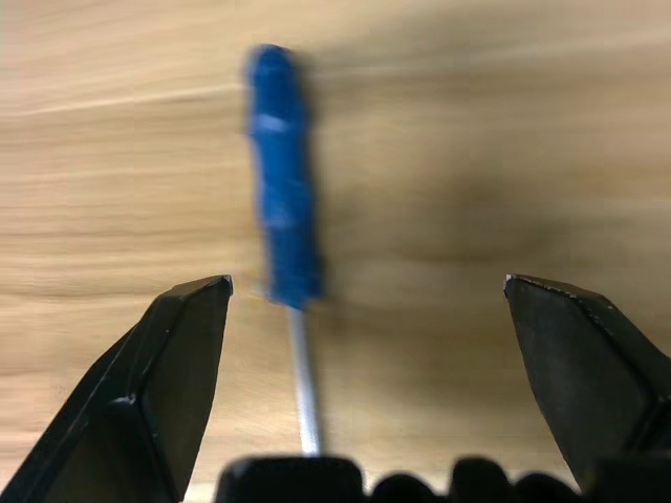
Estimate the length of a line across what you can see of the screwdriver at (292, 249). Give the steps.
True size: about 1.6 cm
Opposite edges: (266, 251), (314, 248)
Apparent size = sqrt((314 - 266)^2 + (251 - 248)^2) = 48 px
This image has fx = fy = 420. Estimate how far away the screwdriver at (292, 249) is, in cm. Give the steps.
Distance from the camera = focal length * true size / apparent size = 420 * 1.6 / 48 = 14.0 cm
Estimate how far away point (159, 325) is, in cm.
7.1
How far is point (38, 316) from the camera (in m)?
0.157
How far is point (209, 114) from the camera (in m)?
0.161
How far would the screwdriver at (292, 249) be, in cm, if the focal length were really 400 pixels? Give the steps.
Distance from the camera = focal length * true size / apparent size = 400 * 1.6 / 48 = 13.3 cm
